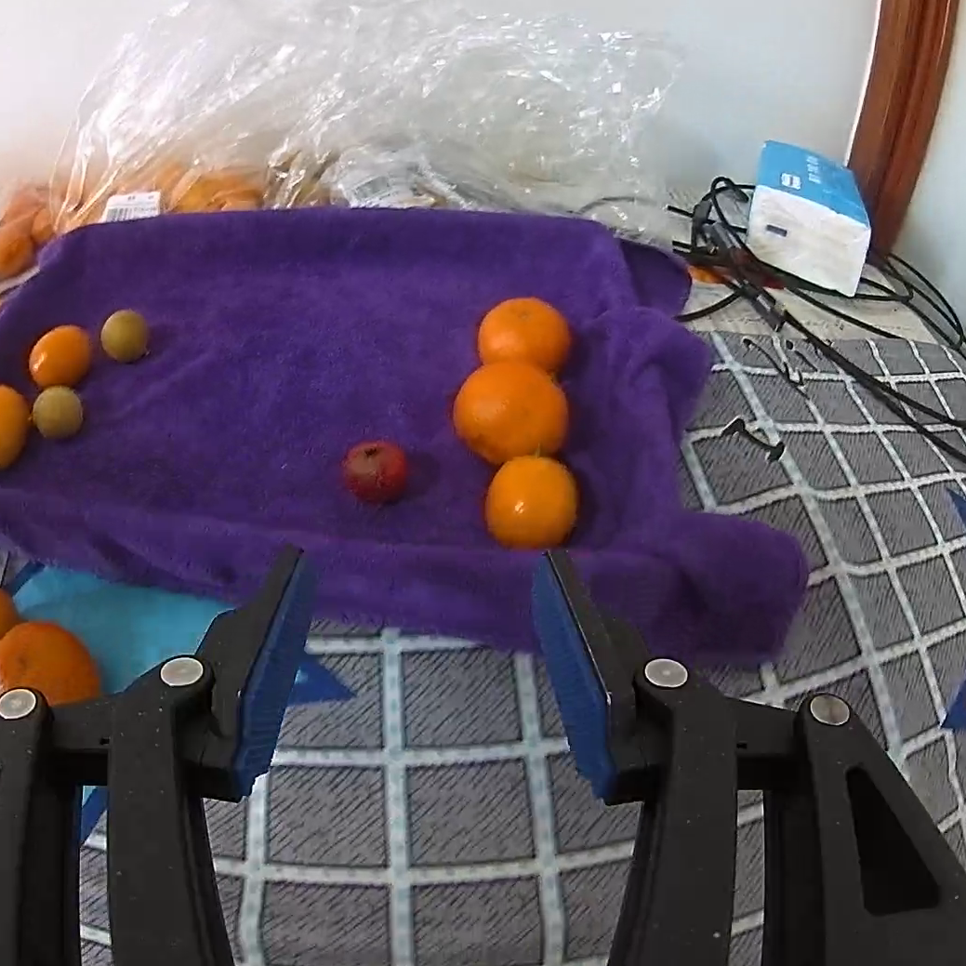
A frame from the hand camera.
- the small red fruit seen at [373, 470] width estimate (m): 0.023
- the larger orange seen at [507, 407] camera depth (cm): 19.7
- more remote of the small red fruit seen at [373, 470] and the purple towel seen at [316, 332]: purple towel
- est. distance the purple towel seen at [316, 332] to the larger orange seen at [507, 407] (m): 0.120
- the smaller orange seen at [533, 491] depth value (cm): 18.1
